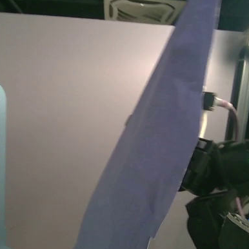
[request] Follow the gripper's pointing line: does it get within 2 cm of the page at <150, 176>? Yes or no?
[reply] no
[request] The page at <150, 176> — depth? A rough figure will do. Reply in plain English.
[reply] Somewhere near 14 cm.
